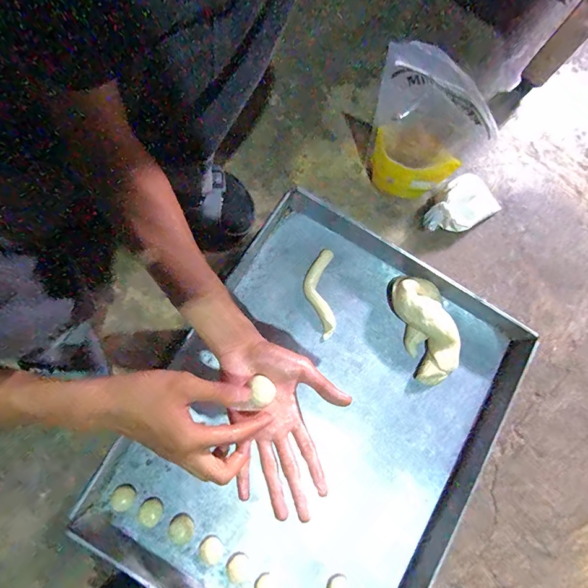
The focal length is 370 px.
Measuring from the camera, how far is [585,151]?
2.070 feet

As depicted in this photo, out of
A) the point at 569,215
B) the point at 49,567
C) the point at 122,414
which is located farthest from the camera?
the point at 569,215

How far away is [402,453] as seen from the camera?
50.9cm

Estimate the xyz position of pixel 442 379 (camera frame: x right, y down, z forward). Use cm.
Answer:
(21.2, 12.2, 52.9)

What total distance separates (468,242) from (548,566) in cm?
45.1

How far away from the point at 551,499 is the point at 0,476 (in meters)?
0.731

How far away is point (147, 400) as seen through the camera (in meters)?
0.327

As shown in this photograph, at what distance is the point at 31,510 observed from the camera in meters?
0.477

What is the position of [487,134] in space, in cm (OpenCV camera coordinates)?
(22.4, -18.4, 42.7)

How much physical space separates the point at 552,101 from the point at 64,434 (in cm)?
95.5

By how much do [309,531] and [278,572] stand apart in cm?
6.1

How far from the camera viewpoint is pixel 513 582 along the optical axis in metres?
0.473

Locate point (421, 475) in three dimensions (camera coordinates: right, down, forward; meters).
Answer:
(0.173, 0.246, 0.501)

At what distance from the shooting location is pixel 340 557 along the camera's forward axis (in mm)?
487

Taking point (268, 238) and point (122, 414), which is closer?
point (122, 414)

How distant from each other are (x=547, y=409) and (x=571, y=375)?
0.200 feet

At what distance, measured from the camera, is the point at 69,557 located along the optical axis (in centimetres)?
46.4

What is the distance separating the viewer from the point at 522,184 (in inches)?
24.00

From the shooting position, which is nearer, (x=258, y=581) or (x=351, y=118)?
(x=258, y=581)

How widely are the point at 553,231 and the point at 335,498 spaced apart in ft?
1.729

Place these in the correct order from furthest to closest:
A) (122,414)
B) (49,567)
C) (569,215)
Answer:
(569,215) → (49,567) → (122,414)

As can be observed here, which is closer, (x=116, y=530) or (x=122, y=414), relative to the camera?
(x=122, y=414)

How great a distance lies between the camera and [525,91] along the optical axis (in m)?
0.647
